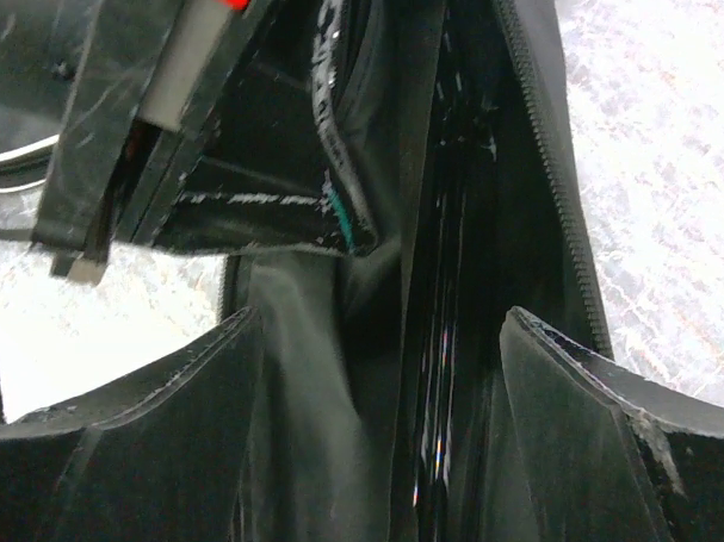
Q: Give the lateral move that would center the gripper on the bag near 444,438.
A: Right: 3.1 centimetres.
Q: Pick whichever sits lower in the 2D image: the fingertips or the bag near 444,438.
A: The bag near 444,438.
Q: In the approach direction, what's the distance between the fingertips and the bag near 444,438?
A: Roughly 1.4 centimetres.
